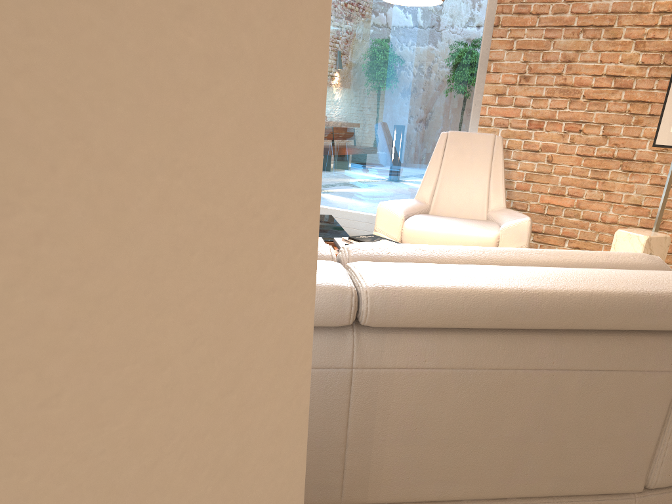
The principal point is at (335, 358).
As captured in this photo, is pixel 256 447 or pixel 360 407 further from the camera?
pixel 360 407

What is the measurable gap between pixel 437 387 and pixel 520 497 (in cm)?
40

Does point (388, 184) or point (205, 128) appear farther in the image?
point (388, 184)

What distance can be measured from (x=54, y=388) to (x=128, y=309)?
8 centimetres

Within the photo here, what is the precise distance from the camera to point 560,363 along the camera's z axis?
4.16 feet

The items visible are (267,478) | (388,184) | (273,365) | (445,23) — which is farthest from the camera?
(388,184)

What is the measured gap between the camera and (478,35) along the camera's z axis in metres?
4.34

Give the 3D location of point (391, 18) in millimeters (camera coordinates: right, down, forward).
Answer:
(449, -2752, 4631)

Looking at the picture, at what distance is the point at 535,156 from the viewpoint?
4.30 m

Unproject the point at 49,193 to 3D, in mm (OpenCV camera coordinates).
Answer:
(-193, -111, 385)

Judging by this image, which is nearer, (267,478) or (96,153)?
(96,153)

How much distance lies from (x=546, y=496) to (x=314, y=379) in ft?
2.27

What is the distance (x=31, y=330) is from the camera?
399 millimetres

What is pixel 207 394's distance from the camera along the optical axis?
0.58 metres

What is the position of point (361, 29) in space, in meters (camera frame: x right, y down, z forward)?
(0.21, -2.75, 4.79)

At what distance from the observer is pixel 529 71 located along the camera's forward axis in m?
4.15

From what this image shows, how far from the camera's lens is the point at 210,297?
55 cm

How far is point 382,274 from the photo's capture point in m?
1.19

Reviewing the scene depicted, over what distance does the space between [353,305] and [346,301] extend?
0.05ft

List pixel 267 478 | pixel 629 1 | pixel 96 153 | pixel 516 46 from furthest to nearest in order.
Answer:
pixel 516 46
pixel 629 1
pixel 267 478
pixel 96 153

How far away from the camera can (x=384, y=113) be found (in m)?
4.90

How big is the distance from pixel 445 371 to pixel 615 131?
11.9 ft

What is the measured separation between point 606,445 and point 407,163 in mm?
4023
